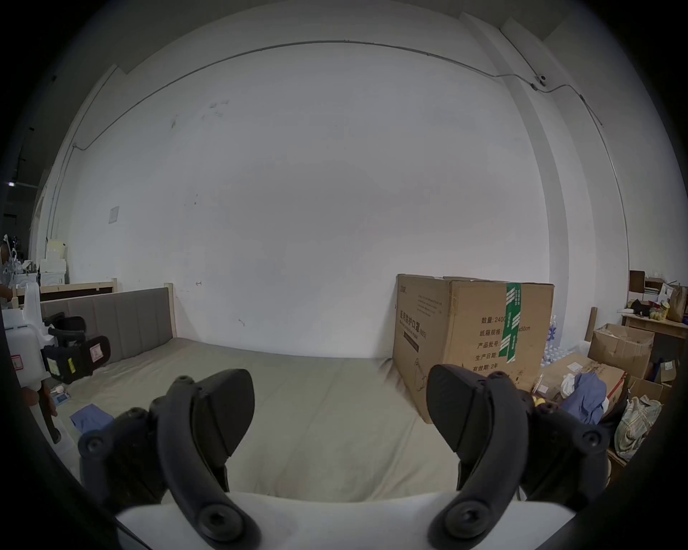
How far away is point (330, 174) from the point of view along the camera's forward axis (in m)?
1.109

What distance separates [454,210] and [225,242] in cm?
143.7

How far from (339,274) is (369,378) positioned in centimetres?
57.0

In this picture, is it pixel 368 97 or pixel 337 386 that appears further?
pixel 368 97

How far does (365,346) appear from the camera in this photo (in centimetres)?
114.3

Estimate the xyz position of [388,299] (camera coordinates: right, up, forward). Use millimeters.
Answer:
(253, -134, 1137)

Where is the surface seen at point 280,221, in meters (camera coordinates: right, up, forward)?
(-0.370, 0.317, 1.118)

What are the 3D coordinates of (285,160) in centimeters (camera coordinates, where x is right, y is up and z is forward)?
(-36.8, 71.9, 110.5)

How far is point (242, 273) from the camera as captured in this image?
1.127 m

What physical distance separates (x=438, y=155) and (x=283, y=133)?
1038 mm

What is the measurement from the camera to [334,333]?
113.9 centimetres

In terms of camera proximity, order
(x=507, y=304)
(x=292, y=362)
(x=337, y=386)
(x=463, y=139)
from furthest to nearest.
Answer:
1. (x=463, y=139)
2. (x=292, y=362)
3. (x=337, y=386)
4. (x=507, y=304)

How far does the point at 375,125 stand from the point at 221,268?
1.348 m

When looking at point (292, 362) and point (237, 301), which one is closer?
point (292, 362)

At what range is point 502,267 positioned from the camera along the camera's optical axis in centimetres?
113.0

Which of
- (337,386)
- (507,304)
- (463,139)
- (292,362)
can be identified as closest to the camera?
(507,304)

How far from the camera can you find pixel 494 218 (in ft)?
3.657

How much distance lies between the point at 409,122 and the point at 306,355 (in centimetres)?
165.4

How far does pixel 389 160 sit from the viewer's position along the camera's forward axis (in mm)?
1104

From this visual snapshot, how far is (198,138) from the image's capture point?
108.6cm

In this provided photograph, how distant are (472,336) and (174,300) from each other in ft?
5.616

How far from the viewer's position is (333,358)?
43.65 inches

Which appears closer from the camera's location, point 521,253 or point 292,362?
point 292,362
